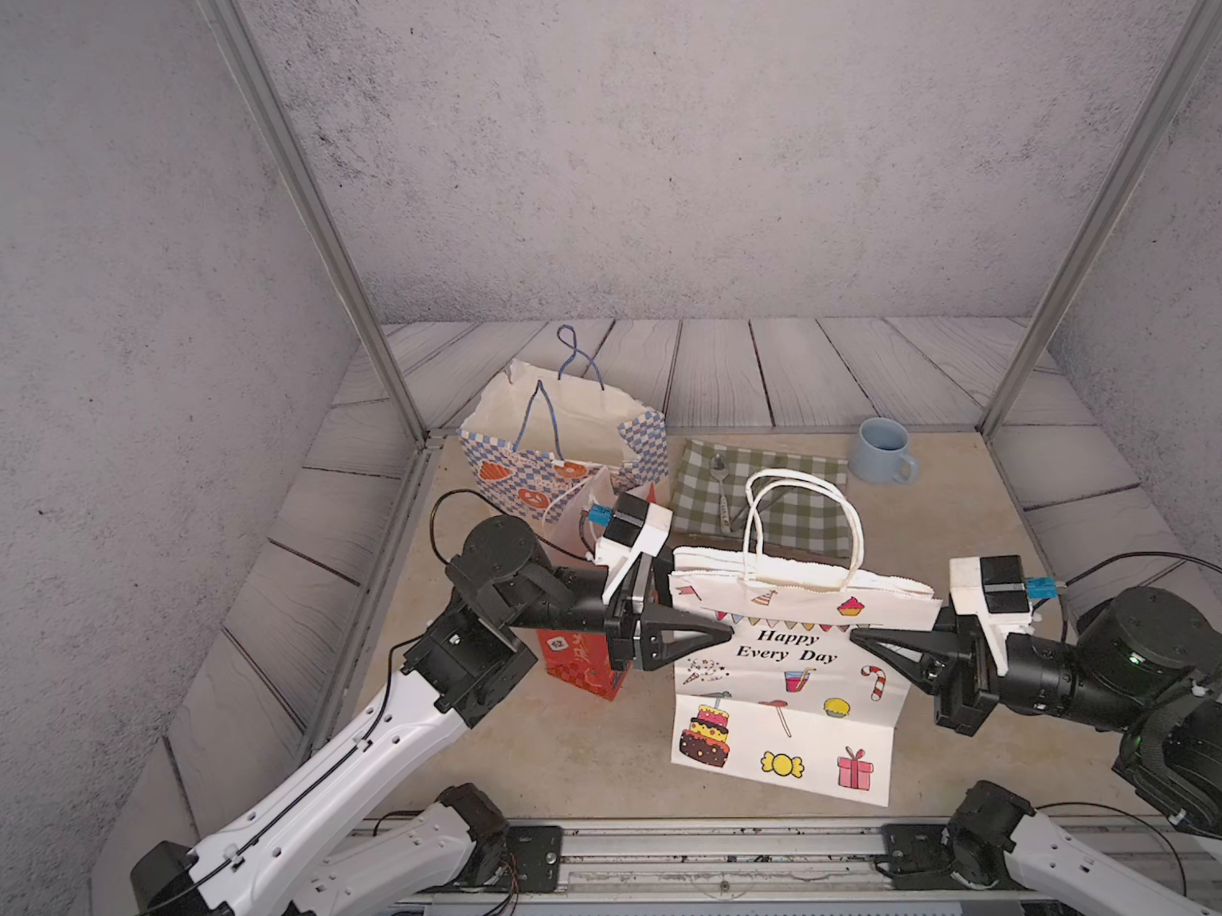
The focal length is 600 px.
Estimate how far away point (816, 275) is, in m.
1.022
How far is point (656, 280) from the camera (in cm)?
102.5
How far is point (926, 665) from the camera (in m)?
0.481
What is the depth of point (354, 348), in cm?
105.2
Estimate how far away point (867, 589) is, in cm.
45.6
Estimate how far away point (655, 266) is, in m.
1.006
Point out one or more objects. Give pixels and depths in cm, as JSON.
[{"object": "blue checkered paper bag", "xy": [528, 432], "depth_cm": 85.1}]
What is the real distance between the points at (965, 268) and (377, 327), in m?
1.020
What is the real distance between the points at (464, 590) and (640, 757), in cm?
50.0
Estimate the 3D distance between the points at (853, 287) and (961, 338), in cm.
24.8
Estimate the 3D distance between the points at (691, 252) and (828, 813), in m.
0.849
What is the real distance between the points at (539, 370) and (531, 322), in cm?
17.7
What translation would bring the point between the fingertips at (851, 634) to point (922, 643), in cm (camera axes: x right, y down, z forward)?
4.3, -0.3, -3.8
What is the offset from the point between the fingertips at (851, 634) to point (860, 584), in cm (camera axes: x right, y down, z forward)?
-0.6, -5.0, -4.3
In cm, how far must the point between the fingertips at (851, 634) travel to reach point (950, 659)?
7.8
